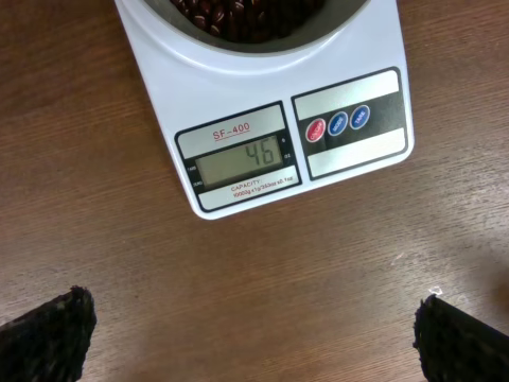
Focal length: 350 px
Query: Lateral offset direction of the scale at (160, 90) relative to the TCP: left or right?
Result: Left
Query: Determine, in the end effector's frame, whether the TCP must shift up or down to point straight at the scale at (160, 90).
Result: Up
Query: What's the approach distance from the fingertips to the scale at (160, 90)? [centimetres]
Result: About 13.4 cm
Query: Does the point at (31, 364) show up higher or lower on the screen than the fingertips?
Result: Lower
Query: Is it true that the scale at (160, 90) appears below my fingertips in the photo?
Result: No
